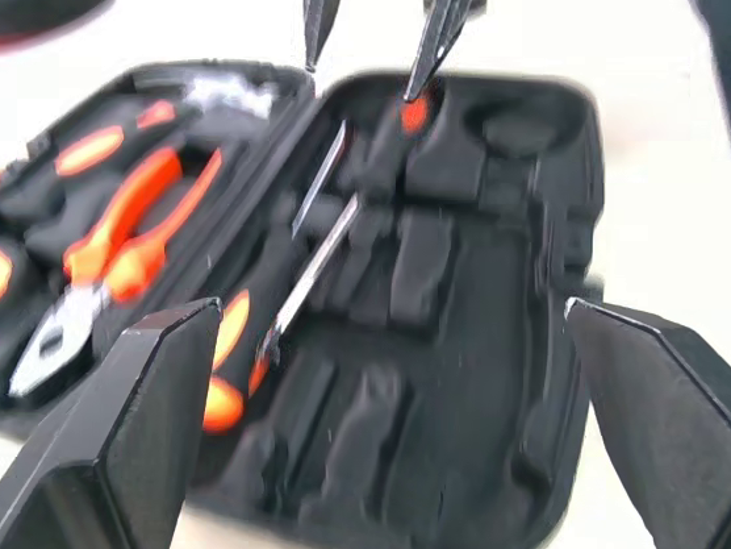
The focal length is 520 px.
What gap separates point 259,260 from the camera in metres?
0.205

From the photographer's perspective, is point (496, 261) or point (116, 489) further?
point (496, 261)

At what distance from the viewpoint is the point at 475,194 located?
23.2 centimetres

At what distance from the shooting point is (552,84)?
0.271 meters

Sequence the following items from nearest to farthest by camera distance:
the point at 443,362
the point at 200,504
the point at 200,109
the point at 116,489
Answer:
the point at 116,489 → the point at 200,504 → the point at 443,362 → the point at 200,109

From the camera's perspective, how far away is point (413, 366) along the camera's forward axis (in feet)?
0.593

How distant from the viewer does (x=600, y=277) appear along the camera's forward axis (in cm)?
21.4

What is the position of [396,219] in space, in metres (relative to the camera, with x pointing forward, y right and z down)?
(0.220, 0.013, -0.023)

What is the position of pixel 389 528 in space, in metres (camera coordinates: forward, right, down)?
(0.135, 0.006, 0.068)

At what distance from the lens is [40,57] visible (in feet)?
1.486

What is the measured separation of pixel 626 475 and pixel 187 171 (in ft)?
0.799

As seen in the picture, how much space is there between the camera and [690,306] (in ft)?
0.655

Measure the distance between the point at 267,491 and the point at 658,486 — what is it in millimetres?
102

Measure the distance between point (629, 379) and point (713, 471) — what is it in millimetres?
20

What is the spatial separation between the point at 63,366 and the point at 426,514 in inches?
5.29

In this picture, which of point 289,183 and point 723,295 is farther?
point 289,183

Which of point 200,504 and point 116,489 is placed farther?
point 200,504

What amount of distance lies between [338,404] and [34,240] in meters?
0.164

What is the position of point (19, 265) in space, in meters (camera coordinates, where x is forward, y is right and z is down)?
(0.214, -0.147, -0.004)

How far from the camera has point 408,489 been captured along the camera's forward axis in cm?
15.2

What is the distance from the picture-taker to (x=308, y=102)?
286 mm

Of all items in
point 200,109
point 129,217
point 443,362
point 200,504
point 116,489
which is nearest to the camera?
point 116,489
